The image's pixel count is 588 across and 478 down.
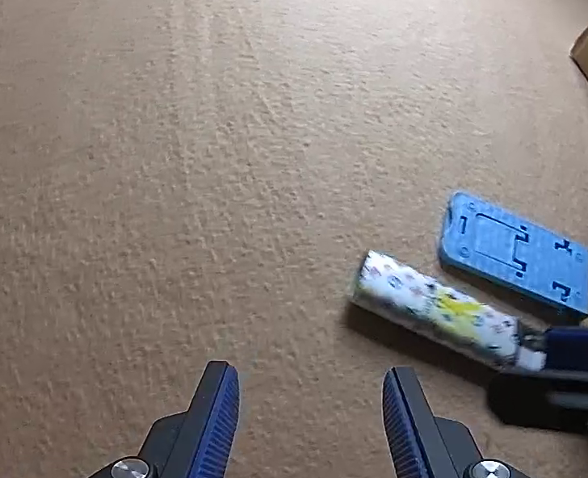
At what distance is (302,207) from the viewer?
19.1 cm

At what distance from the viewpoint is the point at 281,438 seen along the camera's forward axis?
14.9 cm

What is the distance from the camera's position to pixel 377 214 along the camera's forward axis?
0.646ft

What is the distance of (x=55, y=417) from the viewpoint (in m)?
0.137

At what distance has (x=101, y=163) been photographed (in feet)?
0.599

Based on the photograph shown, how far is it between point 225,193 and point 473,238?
99 millimetres

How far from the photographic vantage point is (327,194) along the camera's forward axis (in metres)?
0.196

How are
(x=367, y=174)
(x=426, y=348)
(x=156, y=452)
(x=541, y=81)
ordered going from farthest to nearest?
(x=541, y=81) → (x=367, y=174) → (x=426, y=348) → (x=156, y=452)

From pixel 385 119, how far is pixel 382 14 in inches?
3.40

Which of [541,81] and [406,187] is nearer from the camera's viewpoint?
[406,187]

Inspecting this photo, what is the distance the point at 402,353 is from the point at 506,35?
0.233m

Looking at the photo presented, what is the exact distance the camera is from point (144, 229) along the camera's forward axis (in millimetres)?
173

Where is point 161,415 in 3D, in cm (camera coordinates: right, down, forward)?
(-4.2, 5.5, 14.5)

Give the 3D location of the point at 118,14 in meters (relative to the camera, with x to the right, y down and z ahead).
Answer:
(-0.090, -0.115, 0.225)

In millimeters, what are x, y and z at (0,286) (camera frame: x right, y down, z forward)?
(-103, 16, 152)

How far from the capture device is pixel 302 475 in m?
0.144

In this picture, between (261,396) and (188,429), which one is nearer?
(188,429)

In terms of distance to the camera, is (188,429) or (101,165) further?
(101,165)

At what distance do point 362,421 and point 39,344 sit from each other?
0.360ft

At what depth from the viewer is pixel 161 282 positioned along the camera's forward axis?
0.543ft

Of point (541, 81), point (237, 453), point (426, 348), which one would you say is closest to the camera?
point (237, 453)

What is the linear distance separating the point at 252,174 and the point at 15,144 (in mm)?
100

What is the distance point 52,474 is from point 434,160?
19.7 centimetres
